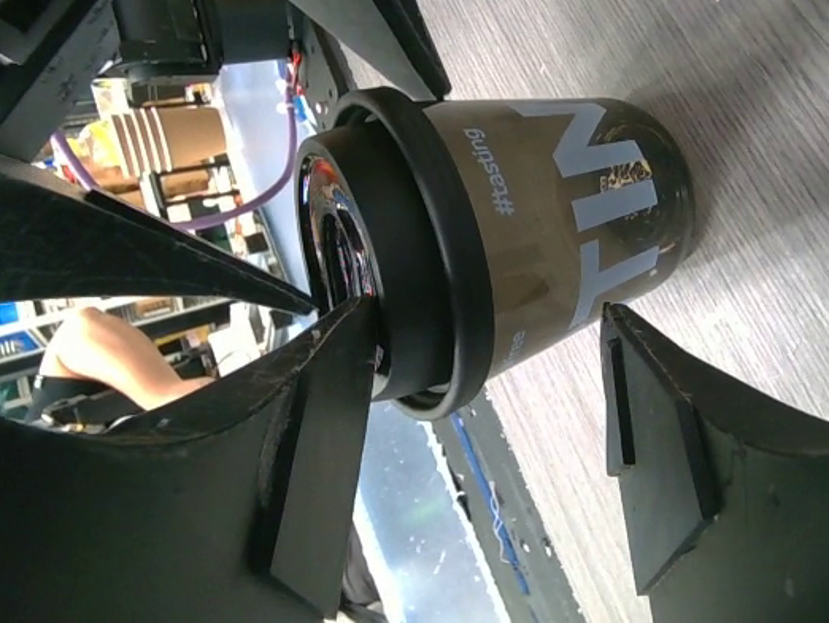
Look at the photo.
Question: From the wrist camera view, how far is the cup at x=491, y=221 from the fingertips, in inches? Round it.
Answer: 1 in

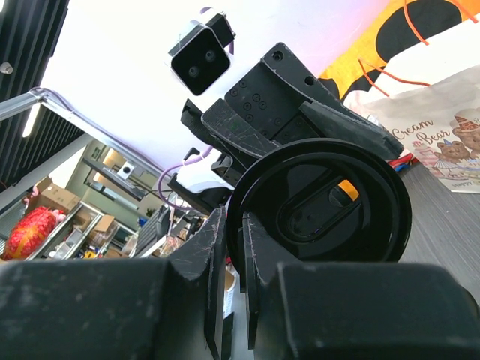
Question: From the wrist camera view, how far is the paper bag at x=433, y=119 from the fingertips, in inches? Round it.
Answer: 17 in

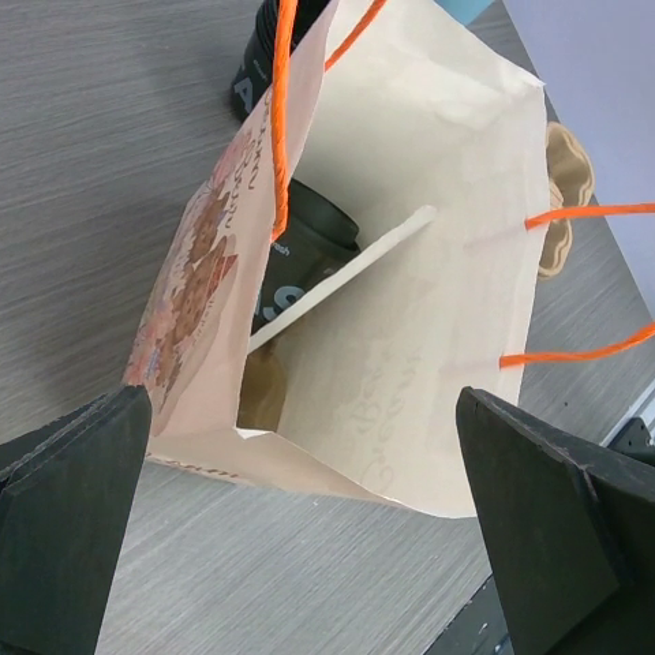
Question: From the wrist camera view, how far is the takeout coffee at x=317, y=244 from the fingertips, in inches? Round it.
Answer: 8 in

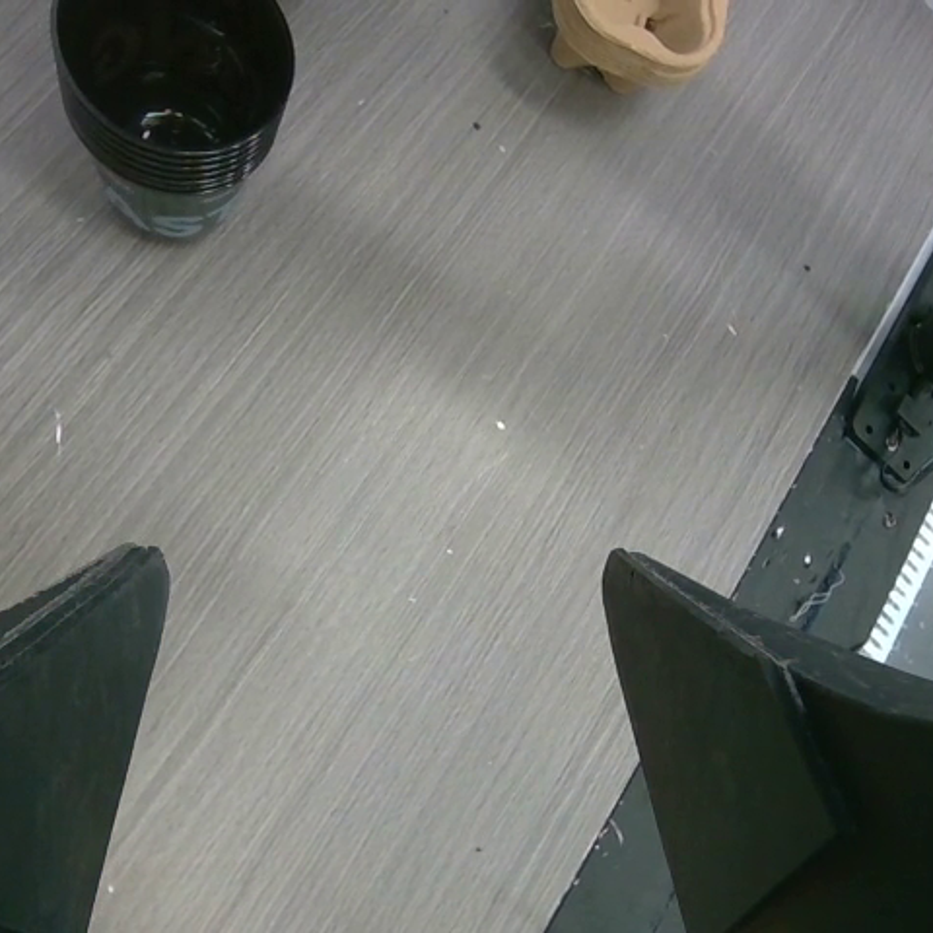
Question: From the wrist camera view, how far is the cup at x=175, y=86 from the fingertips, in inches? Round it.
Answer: 12 in

